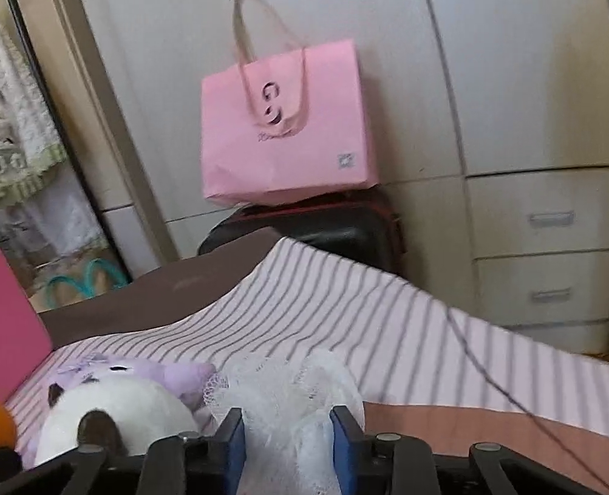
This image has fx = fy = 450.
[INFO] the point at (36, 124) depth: 100.4 centimeters
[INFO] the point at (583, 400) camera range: 17.0 centimeters
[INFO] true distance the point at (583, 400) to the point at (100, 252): 133.4 centimeters
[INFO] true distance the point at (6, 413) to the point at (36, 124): 106.0 centimeters
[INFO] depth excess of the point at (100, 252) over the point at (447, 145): 44.7 centimeters
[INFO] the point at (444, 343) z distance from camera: 22.7 centimeters
